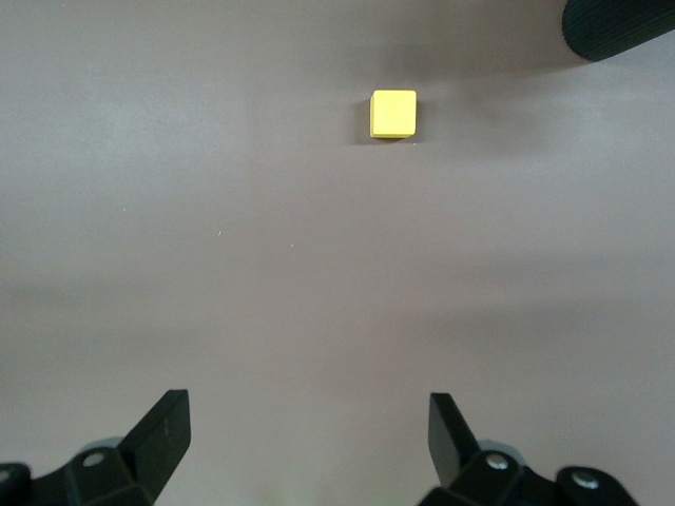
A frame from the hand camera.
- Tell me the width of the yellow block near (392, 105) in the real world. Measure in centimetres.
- Close to 5.1cm.
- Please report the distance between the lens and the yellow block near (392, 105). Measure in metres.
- Roughly 0.470m.
